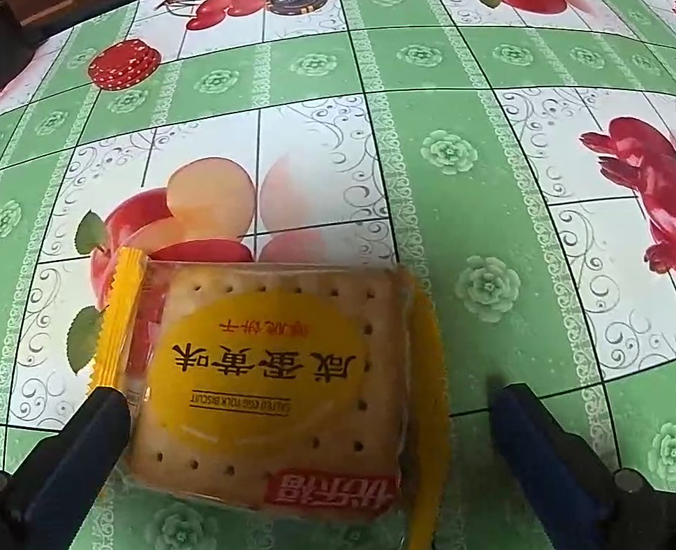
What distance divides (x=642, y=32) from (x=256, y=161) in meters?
0.277

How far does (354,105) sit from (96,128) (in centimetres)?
12.6

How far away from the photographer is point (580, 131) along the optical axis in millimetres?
160

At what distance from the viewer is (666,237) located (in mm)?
133

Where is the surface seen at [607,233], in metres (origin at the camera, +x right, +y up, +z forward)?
(0.100, 0.015, 0.136)

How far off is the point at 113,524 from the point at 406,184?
14.7 centimetres

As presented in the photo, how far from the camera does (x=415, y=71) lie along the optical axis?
18.0 cm

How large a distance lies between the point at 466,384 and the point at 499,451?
2.2 cm

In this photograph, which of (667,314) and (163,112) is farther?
(163,112)

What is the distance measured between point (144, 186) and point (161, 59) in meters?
0.096

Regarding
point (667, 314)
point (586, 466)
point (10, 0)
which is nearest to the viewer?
point (586, 466)

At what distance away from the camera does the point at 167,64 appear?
19.8 cm

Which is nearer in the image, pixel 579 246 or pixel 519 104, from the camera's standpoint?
pixel 579 246

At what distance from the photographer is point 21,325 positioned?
130 millimetres

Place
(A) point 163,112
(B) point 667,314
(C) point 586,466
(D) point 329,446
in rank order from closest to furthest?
(C) point 586,466
(D) point 329,446
(B) point 667,314
(A) point 163,112

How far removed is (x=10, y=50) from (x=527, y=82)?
0.332m

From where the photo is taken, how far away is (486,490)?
0.331 ft

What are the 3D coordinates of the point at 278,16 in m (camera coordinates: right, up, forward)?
(-0.032, 0.147, 0.213)

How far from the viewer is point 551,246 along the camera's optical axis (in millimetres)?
135

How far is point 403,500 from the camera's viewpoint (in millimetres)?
97

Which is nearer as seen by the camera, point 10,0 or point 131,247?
point 131,247

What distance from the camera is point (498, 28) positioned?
0.198 m

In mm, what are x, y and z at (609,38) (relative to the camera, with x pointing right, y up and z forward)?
(172, 144, 198)
